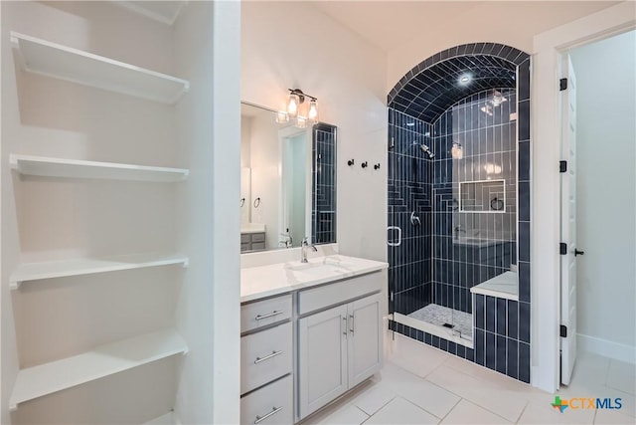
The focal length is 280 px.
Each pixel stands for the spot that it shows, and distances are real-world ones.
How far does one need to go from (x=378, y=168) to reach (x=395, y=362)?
178 centimetres

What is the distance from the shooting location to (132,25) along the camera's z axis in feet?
4.52

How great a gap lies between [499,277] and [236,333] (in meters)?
2.64

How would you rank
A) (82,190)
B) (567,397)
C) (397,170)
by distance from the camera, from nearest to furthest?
(82,190)
(567,397)
(397,170)

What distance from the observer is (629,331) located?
2.40m

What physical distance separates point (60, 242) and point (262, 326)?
965mm

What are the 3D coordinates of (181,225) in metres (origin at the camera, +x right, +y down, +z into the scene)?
(-0.67, 0.06, 1.39)

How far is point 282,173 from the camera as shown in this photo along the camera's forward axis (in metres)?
2.16

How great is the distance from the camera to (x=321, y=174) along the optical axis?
7.88ft

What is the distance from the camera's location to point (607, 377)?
218cm

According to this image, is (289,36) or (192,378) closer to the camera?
(192,378)

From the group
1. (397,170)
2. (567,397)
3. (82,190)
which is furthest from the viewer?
(397,170)

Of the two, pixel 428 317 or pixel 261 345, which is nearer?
pixel 261 345

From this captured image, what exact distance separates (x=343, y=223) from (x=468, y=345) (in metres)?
1.50

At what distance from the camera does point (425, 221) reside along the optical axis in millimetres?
3627

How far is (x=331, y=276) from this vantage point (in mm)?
1737

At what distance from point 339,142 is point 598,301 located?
2.72 m

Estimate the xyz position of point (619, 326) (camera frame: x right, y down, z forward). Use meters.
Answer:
(2.59, 0.98, 2.45)

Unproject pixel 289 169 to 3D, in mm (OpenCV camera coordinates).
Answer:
(-219, -330, 2201)

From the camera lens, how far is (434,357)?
2500mm

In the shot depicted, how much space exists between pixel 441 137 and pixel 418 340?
7.90 ft

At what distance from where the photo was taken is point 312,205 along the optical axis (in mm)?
2355

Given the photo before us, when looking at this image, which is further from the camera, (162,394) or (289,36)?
(289,36)
